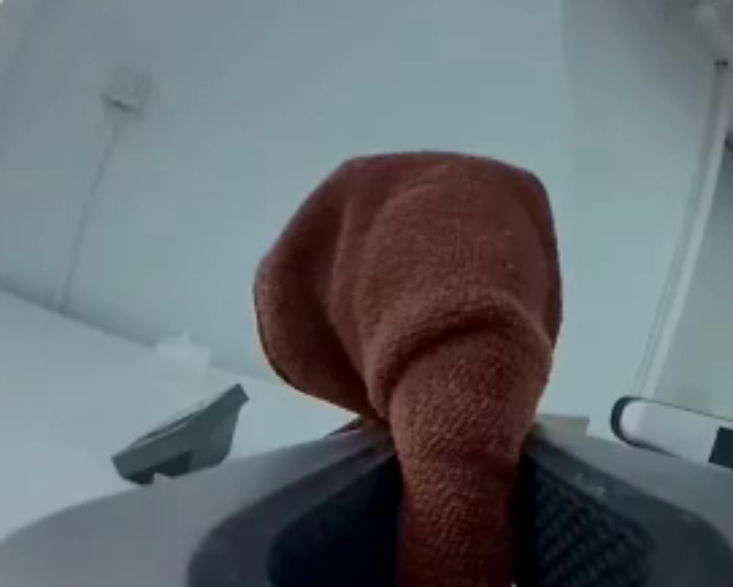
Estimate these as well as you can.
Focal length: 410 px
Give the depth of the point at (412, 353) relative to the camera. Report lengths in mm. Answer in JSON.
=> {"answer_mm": 95}
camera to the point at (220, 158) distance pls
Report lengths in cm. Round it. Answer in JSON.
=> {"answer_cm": 86}
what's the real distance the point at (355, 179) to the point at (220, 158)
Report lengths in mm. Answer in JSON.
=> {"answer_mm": 849}
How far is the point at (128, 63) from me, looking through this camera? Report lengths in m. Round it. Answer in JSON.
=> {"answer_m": 0.75}
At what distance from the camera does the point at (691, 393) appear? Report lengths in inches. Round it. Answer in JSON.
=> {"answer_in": 79}
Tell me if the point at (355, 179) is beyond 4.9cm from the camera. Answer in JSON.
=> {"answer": true}
